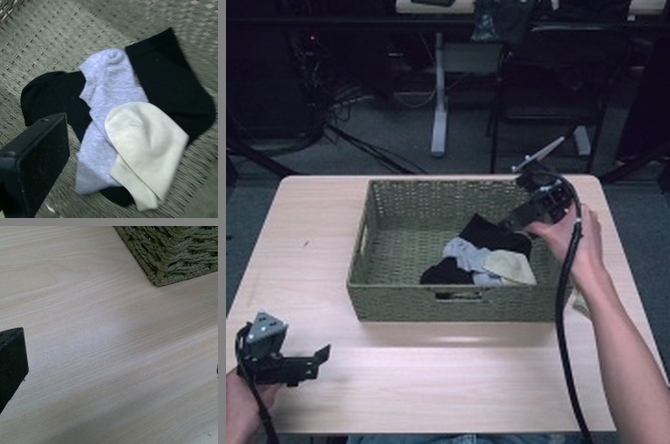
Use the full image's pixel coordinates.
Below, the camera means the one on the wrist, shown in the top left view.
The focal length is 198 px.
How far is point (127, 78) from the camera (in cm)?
26.7
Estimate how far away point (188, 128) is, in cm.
25.2
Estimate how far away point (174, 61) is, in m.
0.270
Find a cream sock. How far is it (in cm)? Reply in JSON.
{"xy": [146, 140], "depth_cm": 22.7}
